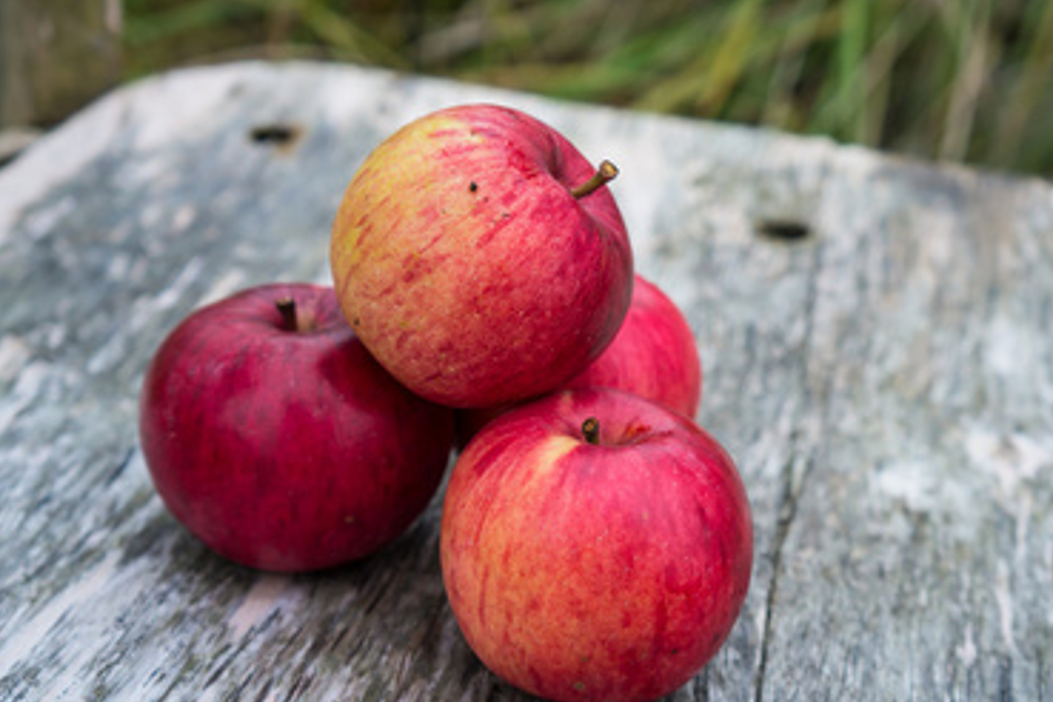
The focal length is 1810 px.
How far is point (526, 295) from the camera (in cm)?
41.1
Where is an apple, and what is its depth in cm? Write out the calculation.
Position in the image: (594, 546)
Opposite edges: (529, 403), (663, 694)
Span in the image = √((663 − 529)² + (694 − 403)²) = 320 px
True span ≈ 7.2 cm
Depth = focal length × true span ÷ span in the image = 1810 × 7.2 ÷ 320 = 40.7 cm
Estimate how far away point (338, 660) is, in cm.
43.8
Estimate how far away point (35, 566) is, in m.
0.460
